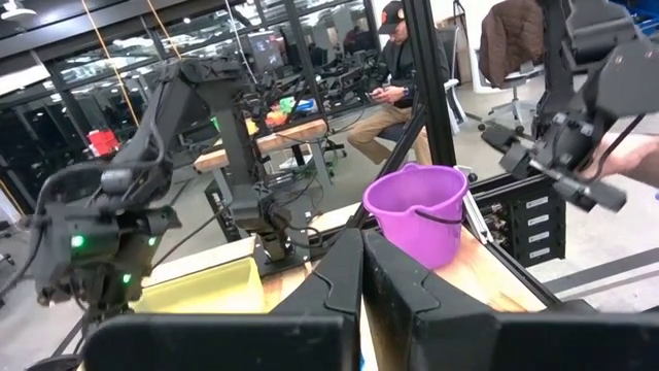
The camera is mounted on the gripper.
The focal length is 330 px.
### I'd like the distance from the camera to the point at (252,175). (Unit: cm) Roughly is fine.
62 centimetres.

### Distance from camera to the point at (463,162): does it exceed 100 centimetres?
Yes.

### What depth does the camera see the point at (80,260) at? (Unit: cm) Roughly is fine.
35 centimetres.

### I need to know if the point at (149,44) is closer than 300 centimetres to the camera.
No.

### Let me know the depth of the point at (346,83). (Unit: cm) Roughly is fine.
207 centimetres.

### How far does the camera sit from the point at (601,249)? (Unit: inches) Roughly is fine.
62 inches.

